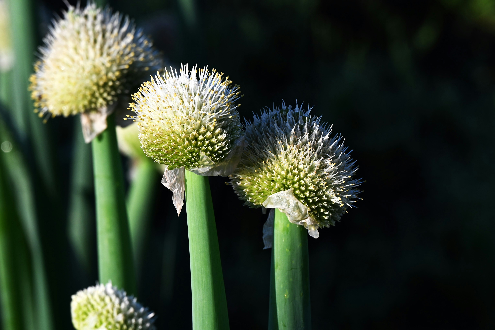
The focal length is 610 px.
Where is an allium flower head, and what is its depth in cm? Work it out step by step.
Position in the image: (89, 62)
Opposite edges: (33, 98), (140, 30)
Size in pixels = √((140 - 33)² + (98 - 30)²) = 127 px
Real size ≈ 6.0 cm
Distance from the camera = focal length × real size / size in pixels = 610 × 6.0 / 127 = 28.8 cm
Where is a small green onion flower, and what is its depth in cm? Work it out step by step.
Position in the image: (190, 125)
Opposite edges: (175, 70), (179, 211)
Size in pixels = √((179 - 175)² + (211 - 70)²) = 141 px
Real size ≈ 5.2 cm
Distance from the camera = focal length × real size / size in pixels = 610 × 5.2 / 141 = 22.5 cm
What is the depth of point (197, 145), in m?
0.219
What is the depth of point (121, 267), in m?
0.297
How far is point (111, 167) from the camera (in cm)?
29.5
